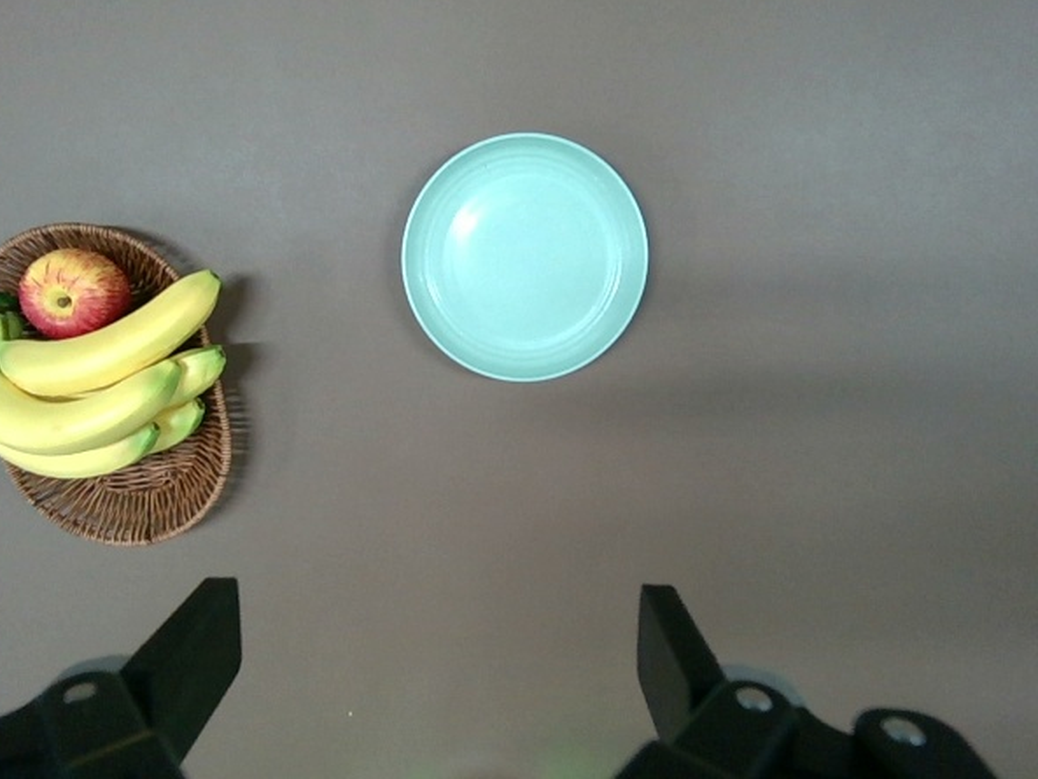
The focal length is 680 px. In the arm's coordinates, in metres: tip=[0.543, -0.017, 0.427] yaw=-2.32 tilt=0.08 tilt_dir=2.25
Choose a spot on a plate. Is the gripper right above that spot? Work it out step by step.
Plate: at (526, 245)
Spot straight below the gripper: (476, 359)
Error right in the picture: about 0.043 m
Error up in the picture: about 0.093 m
Picture right, in the arm's axes = (cos(yaw), sin(yaw)) = (cos(-2.32), sin(-2.32)) = (-0.681, -0.732)
Picture up, in the arm's axes = (-sin(yaw), cos(yaw)) = (0.732, -0.681)
Move = error right * picture right + error up * picture up = 0.043 * (-0.681, -0.732) + 0.093 * (0.732, -0.681) = (0.039, -0.095) m
New position = tip + move = (0.543, -0.017) + (0.039, -0.095) = (0.582, -0.112) m
Length of the move = sqrt(0.039^2 + (-0.095)^2) = 0.103 m
Lined up (within 0.02 m)? 0.103 >= 0.02, so no
